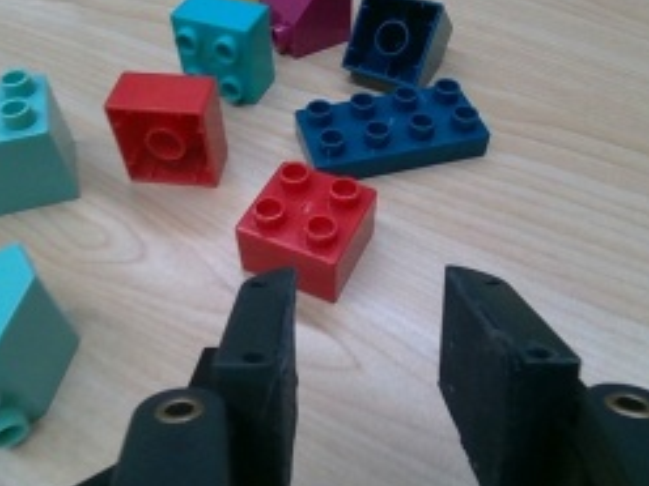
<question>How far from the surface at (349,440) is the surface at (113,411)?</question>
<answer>Approximately 62 mm.</answer>
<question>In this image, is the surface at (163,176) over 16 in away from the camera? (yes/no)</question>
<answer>no</answer>
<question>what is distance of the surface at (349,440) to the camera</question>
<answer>Somewhere near 141 mm.</answer>
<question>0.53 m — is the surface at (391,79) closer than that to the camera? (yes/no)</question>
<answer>yes</answer>
